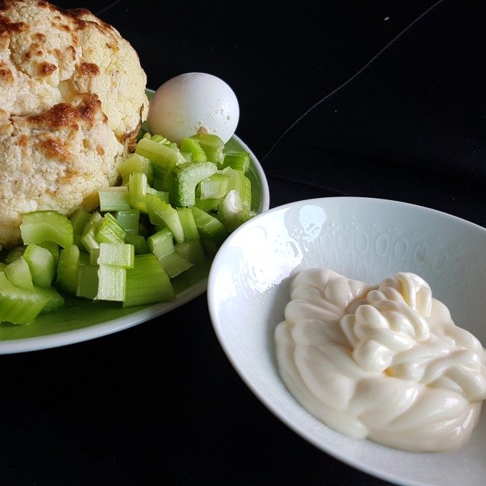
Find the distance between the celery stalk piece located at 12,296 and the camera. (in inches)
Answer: The depth is 13.3 in.
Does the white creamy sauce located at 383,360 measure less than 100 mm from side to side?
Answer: Yes
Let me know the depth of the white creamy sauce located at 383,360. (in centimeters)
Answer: The white creamy sauce located at 383,360 sits about 31.2 cm away.
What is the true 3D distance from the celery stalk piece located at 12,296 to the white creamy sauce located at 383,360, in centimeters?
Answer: 13.5 cm or so.
